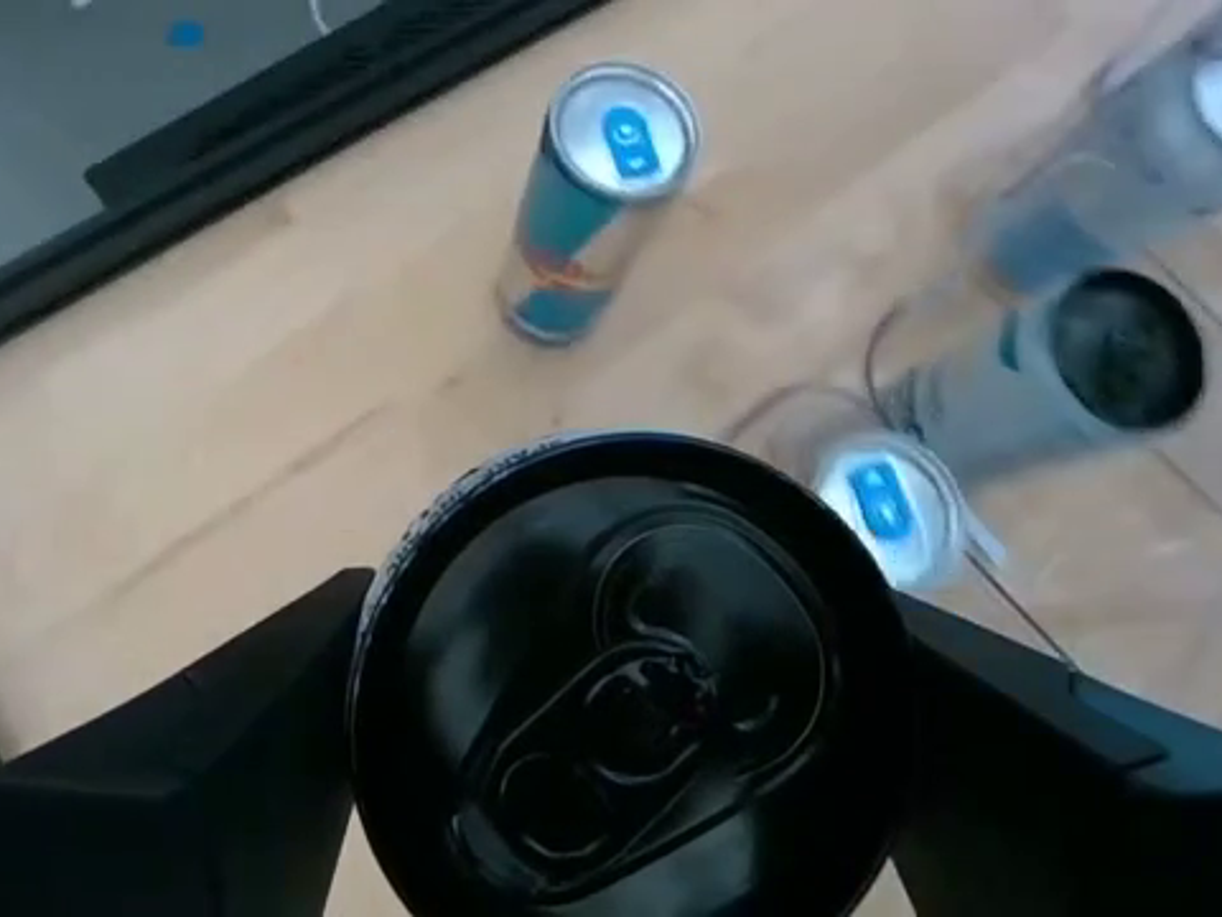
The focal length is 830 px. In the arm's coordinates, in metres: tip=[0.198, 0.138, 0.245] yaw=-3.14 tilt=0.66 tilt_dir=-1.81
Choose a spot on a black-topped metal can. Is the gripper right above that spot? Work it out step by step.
Black-topped metal can: pixel (612, 689)
Spot straight below the gripper: (612, 611)
Error right in the image: about -0.009 m
Error up in the image: about -0.011 m
Image right, in the arm's axes = (cos(yaw), sin(yaw)) = (cos(-3.14), sin(-3.14)) = (-1.000, -0.002)
Image up, in the arm's axes = (-sin(yaw), cos(yaw)) = (0.002, -1.000)
Move = error right * image right + error up * image up = -0.009 * (-1.000, -0.002) + (-0.011) * (0.002, -1.000) = (0.009, 0.011) m
Goal = tip + move = (0.198, 0.138) + (0.009, 0.011) = (0.207, 0.149) m
Length of the move = sqrt(0.009^2 + 0.011^2) = 0.014 m
Lined up (within 0.02 m)? 0.014 < 0.02, so yes
